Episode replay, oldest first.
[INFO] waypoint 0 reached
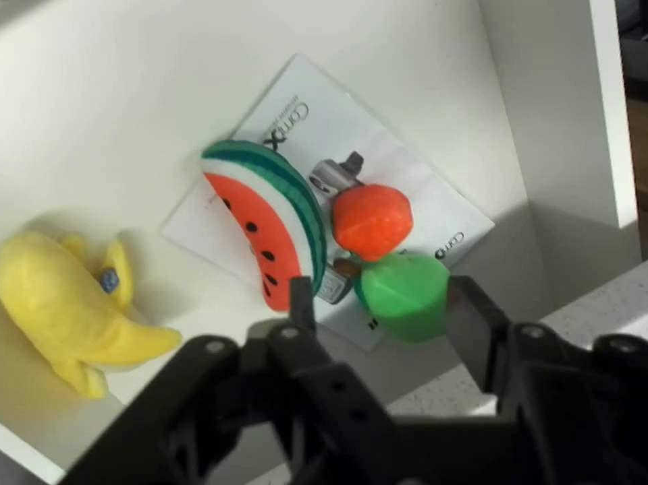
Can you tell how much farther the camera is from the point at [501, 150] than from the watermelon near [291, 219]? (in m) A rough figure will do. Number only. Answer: 0.08
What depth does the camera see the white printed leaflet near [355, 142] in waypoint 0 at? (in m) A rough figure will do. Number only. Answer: 0.33
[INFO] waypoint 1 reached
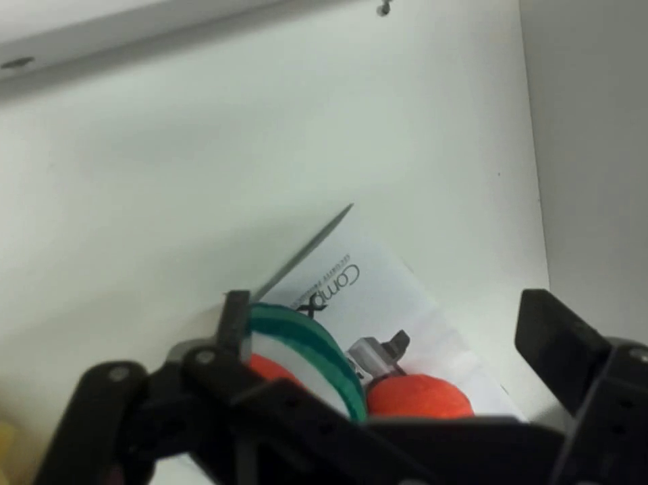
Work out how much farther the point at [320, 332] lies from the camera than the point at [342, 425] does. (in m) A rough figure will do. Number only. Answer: 0.14
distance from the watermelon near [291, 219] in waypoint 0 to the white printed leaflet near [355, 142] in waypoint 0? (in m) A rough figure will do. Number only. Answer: 0.08
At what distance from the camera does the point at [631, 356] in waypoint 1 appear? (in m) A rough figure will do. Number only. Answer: 0.12
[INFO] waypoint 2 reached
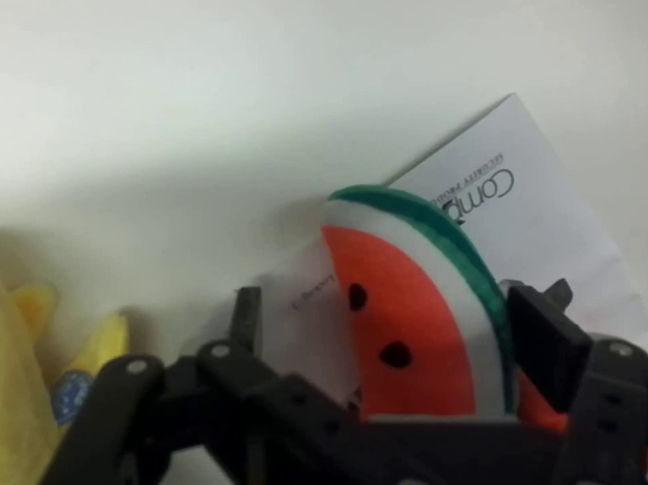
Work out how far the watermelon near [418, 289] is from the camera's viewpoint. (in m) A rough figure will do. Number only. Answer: 0.15
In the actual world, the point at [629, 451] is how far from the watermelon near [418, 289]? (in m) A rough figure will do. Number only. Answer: 0.07
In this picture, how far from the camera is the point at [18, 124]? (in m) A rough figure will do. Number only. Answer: 0.15
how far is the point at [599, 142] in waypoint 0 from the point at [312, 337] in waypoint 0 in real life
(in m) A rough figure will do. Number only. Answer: 0.24
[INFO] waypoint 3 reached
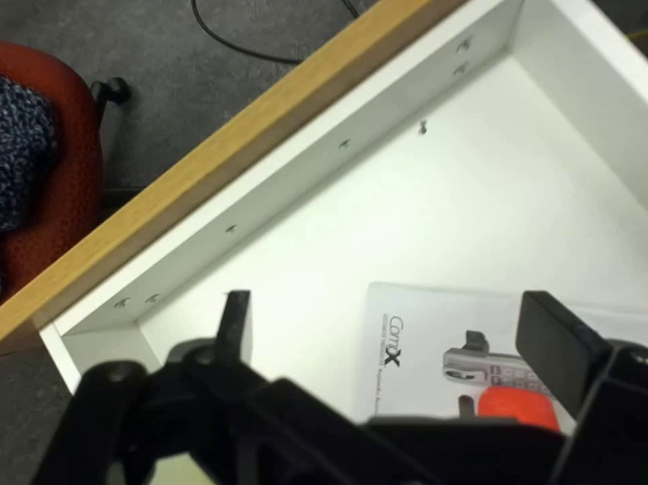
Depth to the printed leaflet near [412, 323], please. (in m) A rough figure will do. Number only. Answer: 0.37
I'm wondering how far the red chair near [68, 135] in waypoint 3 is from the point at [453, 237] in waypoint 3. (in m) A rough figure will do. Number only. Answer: 0.62
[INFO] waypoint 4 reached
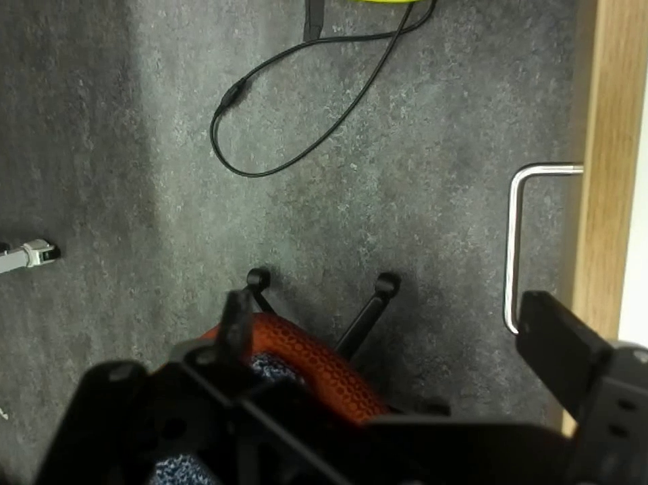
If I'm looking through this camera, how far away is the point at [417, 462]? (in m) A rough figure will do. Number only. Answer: 0.08
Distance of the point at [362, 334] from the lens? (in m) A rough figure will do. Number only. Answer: 1.15
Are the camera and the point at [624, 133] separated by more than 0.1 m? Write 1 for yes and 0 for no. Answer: 1
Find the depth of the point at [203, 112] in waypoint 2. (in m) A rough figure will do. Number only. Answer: 0.16
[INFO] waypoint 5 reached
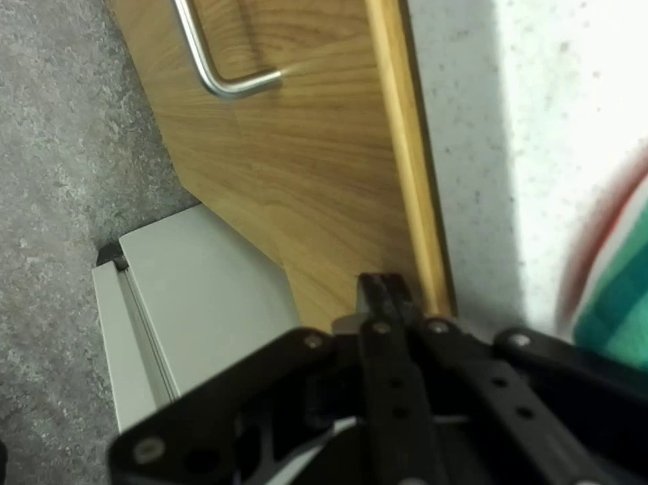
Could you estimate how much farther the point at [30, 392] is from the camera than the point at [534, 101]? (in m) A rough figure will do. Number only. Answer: 0.80
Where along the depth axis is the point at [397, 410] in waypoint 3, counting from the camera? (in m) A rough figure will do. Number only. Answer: 0.36
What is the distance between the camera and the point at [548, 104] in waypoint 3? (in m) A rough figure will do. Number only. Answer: 0.35
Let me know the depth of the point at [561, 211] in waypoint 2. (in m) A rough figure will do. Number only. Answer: 0.20
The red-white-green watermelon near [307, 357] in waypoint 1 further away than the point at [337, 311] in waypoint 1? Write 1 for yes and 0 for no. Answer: 0
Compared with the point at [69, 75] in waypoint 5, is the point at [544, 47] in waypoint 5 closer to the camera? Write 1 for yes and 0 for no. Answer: 1
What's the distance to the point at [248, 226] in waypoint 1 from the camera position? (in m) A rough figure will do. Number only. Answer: 0.22
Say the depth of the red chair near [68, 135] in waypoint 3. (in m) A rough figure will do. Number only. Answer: 0.72
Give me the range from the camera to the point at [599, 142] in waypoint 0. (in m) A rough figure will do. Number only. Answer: 0.29
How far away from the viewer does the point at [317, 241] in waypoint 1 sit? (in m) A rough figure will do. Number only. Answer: 0.24
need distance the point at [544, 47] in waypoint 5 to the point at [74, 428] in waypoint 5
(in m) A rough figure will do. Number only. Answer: 1.11
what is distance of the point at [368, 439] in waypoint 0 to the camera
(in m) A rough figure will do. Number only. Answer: 0.08
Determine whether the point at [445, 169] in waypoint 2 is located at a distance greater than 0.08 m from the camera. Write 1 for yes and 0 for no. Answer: 1
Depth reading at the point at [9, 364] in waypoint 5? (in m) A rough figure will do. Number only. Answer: 0.88
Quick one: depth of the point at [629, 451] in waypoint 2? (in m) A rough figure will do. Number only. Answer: 0.08
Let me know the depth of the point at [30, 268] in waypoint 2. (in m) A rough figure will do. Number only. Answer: 0.16
